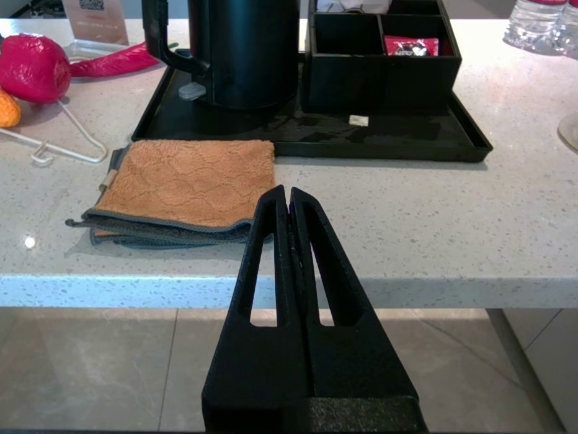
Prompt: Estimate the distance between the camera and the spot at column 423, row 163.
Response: approximately 424 mm

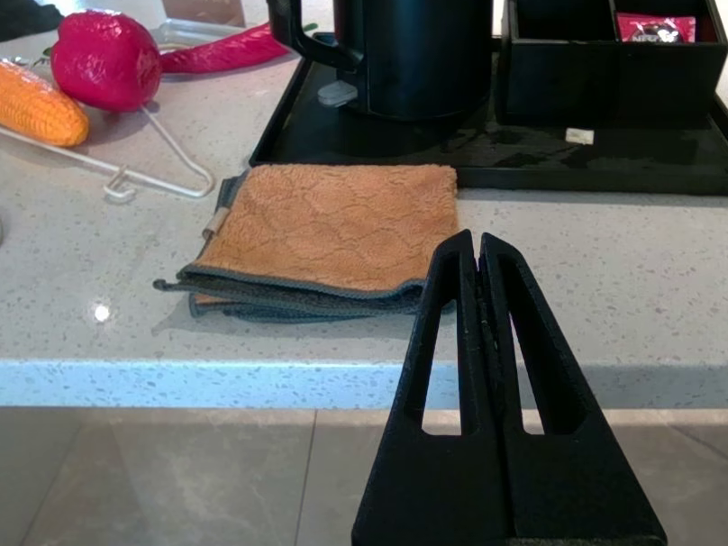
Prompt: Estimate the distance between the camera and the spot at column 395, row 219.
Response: approximately 349 mm

